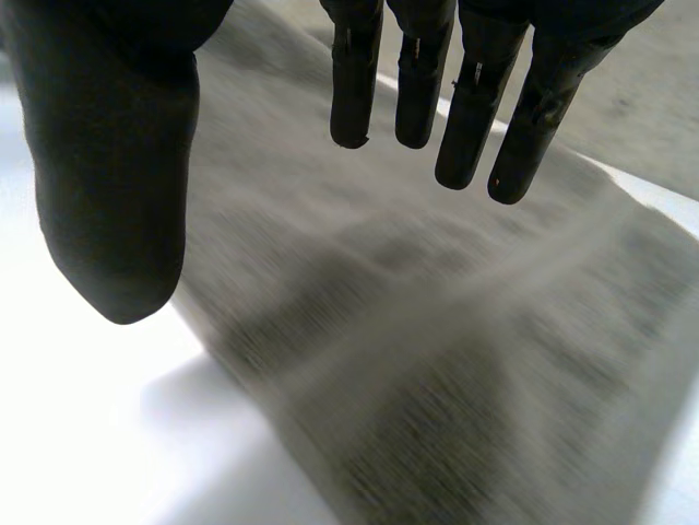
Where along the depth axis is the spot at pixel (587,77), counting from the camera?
The distance from the camera to the spot at pixel (587,77) is 57.5 centimetres.
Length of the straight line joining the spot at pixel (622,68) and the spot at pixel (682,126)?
Measured point to point, the spot at pixel (622,68) and the spot at pixel (682,126) are 10.4 centimetres apart.
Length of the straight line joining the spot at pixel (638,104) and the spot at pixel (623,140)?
The vector from the spot at pixel (638,104) to the spot at pixel (623,140) has a length of 4.7 centimetres.
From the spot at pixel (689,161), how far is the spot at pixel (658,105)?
Taking depth into account, the spot at pixel (689,161) and the spot at pixel (658,105) are 8.1 centimetres apart.
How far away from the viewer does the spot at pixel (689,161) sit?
The spot at pixel (689,161) appears at a camera distance of 54.0 centimetres.
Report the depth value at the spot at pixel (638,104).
The camera sees the spot at pixel (638,104) at a depth of 55.3 centimetres.
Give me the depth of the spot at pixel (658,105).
The camera sees the spot at pixel (658,105) at a depth of 54.2 centimetres.
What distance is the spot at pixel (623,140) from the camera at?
The distance between the lens and the spot at pixel (623,140) is 57.5 centimetres.
